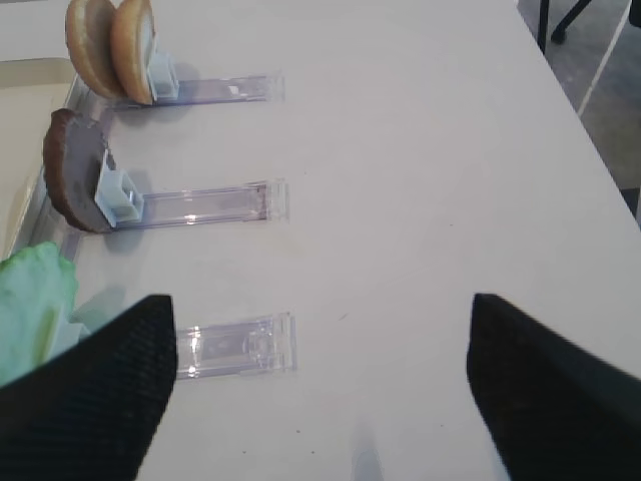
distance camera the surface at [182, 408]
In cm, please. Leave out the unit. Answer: 31.1
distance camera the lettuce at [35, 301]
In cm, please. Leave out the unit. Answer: 28.4
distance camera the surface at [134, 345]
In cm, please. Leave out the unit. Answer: 9.8
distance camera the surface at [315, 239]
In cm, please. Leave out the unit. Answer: 38.2
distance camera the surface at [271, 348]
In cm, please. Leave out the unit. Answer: 33.2
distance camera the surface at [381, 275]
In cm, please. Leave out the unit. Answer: 36.1
